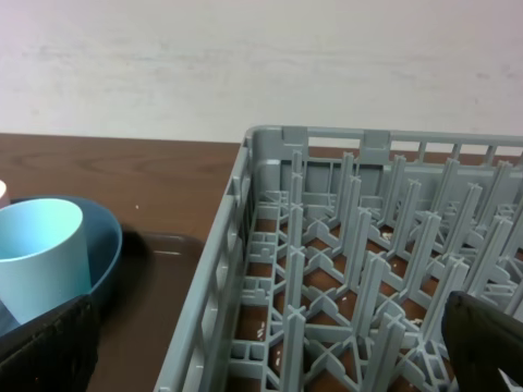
[request] After mirroring the image top-to-bottom, is the light blue cup on the left or right side? Format: JSON
[reply] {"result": "left"}
[request] If you had to nudge the light blue cup into the gripper's reach, which direction, right or left, in the camera frame would you nudge it? Format: JSON
[reply] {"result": "right"}
